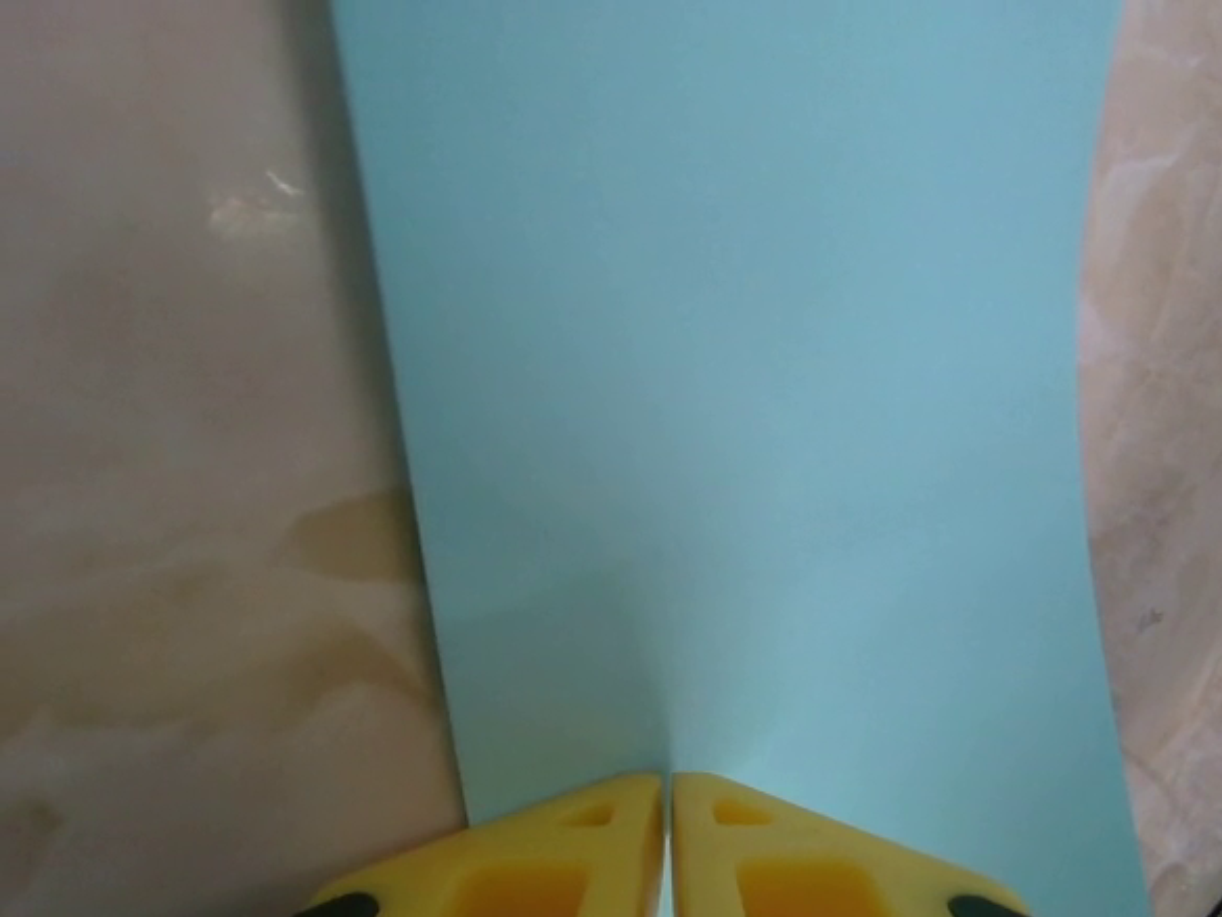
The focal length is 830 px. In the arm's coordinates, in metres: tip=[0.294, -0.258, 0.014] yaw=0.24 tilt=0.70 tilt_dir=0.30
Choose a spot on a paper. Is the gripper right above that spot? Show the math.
Paper: at (727, 266)
Spot straight below the gripper: (658, 805)
Gap right in the image ≈ 0.007 m
Gap up in the image ≈ 0.059 m
Image right, in the arm's axes = (cos(yaw), sin(yaw)) = (cos(0.24), sin(0.24)) = (0.971, 0.238)
Image up, in the arm's axes = (-sin(yaw), cos(yaw)) = (-0.238, 0.971)
Move = gap right × image right + gap up × image up = 0.007 × (0.971, 0.238) + 0.059 × (-0.238, 0.971) = (-0.007, 0.059) m
New position = tip + move = (0.294, -0.258) + (-0.007, 0.059) = (0.287, -0.199) m
Distance to move = √((-0.007)² + 0.059²) = 0.059 m
Lined up (within 0.02 m)? 0.059 ≥ 0.02, so no
